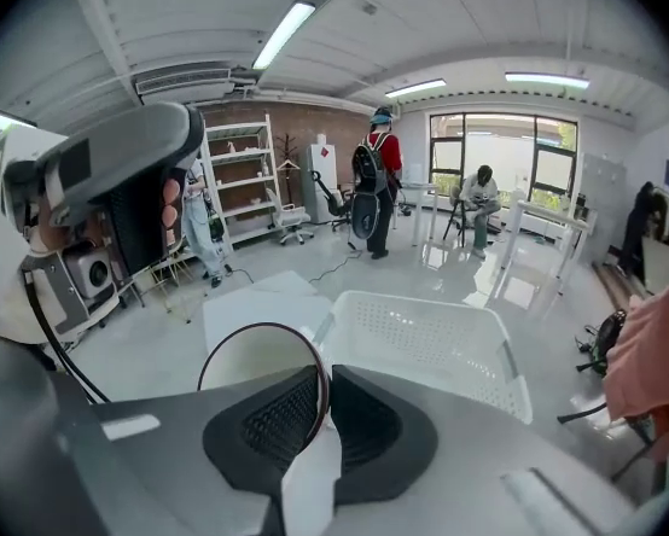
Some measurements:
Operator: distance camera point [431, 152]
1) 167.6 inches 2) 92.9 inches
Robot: 1
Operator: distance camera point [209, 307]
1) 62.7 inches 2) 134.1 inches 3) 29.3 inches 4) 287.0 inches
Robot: 3
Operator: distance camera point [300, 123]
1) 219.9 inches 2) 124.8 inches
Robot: 2
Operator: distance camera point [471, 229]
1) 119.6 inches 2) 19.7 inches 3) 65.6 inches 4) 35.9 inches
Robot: 1
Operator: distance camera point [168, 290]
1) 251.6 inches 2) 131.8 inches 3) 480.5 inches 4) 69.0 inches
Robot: 4
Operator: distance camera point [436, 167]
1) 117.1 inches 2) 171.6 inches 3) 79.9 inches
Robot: 2
